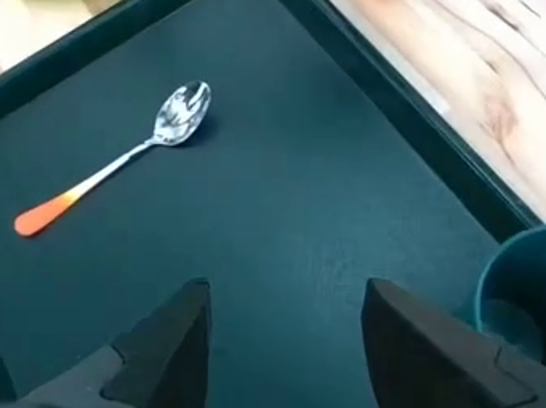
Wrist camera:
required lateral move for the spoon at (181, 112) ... left
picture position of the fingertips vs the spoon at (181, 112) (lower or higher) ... lower
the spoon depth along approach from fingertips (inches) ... 12
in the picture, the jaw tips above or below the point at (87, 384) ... above
